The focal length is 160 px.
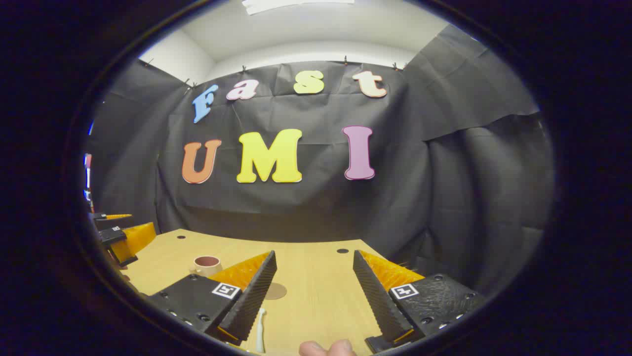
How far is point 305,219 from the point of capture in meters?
0.748

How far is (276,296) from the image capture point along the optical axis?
290 millimetres

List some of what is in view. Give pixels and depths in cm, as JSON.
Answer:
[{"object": "desktop", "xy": [316, 277], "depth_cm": 40.8}]

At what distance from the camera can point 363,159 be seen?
28.82 inches

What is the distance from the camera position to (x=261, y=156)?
77.3 cm

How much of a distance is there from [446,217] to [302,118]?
3.161 feet

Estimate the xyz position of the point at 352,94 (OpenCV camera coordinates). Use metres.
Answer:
(0.211, -0.602, 0.796)

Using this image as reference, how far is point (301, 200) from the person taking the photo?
74.3cm

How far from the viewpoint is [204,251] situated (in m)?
0.507

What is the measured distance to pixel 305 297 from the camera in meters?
0.298

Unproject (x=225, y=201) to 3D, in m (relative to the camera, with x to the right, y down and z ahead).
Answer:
(-0.489, 0.113, 0.740)

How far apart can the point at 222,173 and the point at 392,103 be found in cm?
108.0

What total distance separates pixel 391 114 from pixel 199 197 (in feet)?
4.076

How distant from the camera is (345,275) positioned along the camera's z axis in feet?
1.346

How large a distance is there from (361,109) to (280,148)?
0.510 meters

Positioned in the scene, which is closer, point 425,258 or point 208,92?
point 425,258

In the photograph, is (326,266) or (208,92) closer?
(326,266)

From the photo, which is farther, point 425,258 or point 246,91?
point 246,91
